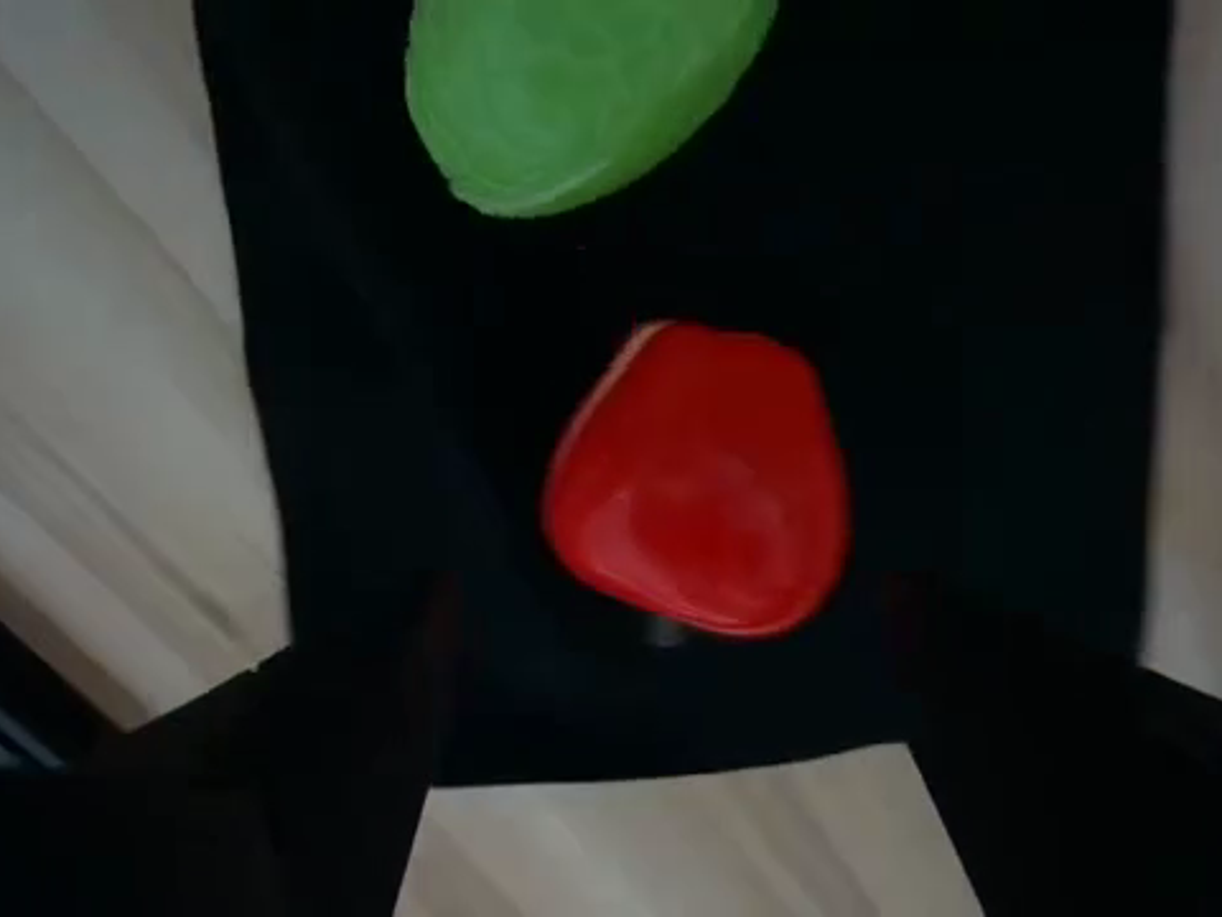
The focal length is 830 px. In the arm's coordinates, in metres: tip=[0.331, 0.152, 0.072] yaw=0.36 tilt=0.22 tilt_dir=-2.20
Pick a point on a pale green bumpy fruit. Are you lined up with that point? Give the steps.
Pale green bumpy fruit: at (558, 87)
Going straight down, the gripper lands at: (698, 499)
Offset right in the image ≈ -0.021 m
Offset up in the image ≈ 0.063 m
Image right, in the arm's axes = (cos(yaw), sin(yaw)) = (cos(0.36), sin(0.36)) = (0.936, 0.352)
Image up, in the arm's axes = (-sin(yaw), cos(yaw)) = (-0.352, 0.936)
Move = offset right · image right + offset up · image up = -0.021 · (0.936, 0.352) + 0.063 · (-0.352, 0.936) = (-0.042, 0.052) m
Target = tip + move = (0.331, 0.152) + (-0.042, 0.052) = (0.289, 0.204) m
Distance to move = √((-0.042)² + 0.052²) = 0.067 m
Lined up (within 0.02 m)? 0.067 ≥ 0.02, so no
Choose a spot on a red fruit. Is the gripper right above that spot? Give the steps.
Red fruit: at (693, 485)
Going straight down, the gripper lands at: (698, 499)
Offset right in the image ≈ -0.002 m
Offset up in the image ≈ 0.002 m
Image right, in the arm's axes = (cos(yaw), sin(yaw)) = (cos(0.36), sin(0.36)) = (0.936, 0.352)
Image up, in the arm's axes = (-sin(yaw), cos(yaw)) = (-0.352, 0.936)
Move = offset right · image right + offset up · image up = -0.002 · (0.936, 0.352) + 0.002 · (-0.352, 0.936) = (-0.003, 0.001) m
Target = tip + move = (0.331, 0.152) + (-0.003, 0.001) = (0.328, 0.153) m
Distance to move = √((-0.003)² + 0.001²) = 0.003 m
Lined up (within 0.02 m)? 0.003 < 0.02, so yes
